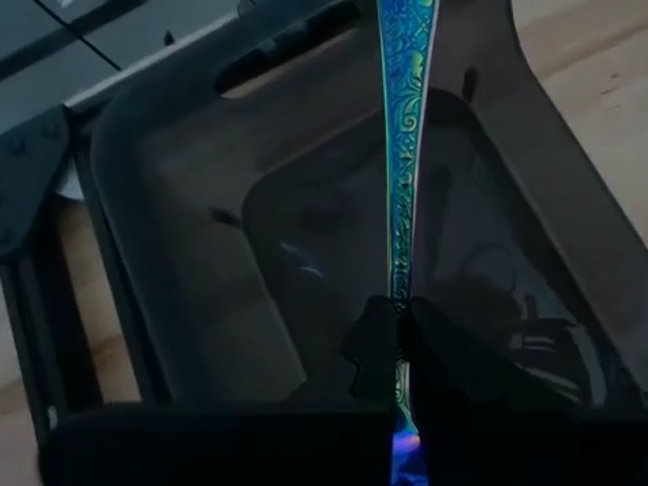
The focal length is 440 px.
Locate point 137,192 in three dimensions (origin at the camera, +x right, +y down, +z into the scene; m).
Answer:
(-0.093, -0.025, 0.228)

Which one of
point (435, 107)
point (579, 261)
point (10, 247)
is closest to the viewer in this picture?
point (579, 261)

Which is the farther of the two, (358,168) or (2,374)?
(2,374)

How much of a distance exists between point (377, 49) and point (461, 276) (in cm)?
11.6

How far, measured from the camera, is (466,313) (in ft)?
0.598

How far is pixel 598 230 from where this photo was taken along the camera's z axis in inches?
6.78

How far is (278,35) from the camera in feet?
0.669

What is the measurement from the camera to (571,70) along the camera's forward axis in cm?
18.5

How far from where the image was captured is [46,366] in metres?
0.216

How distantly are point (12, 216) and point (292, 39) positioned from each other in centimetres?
15.9

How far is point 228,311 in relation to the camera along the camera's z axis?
21.1 centimetres

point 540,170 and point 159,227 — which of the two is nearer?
point 540,170

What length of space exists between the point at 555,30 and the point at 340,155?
0.114 m

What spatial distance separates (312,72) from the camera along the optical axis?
218mm

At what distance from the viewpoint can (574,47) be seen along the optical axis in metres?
0.186

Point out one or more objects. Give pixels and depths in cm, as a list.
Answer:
- teal handle (400, 150): 9.9 cm

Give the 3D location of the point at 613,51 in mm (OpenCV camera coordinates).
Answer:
(128, -85, 181)

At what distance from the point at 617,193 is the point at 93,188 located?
0.241 meters
